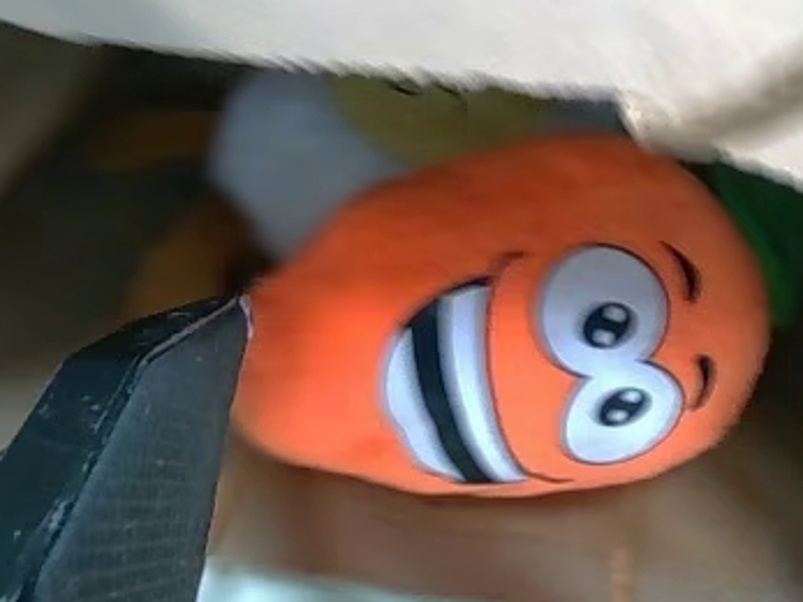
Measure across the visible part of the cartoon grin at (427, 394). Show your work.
True span ≈ 1.5 cm
Opposite edges: (385, 403), (489, 382)
Span in pixels = √((489 - 385)² + (403 - 382)²) = 106 px
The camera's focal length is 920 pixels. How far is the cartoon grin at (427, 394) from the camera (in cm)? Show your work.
Distance = focal length × true span / span in pixels = 920 × 1.5 / 106 = 13.0 cm
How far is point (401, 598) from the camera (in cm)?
15.4
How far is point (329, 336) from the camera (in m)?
0.128
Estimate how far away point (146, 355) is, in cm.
7.7
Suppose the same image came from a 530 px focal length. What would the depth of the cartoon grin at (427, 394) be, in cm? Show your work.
Distance = focal length × true span / span in pixels = 530 × 1.5 / 106 = 7.5 cm
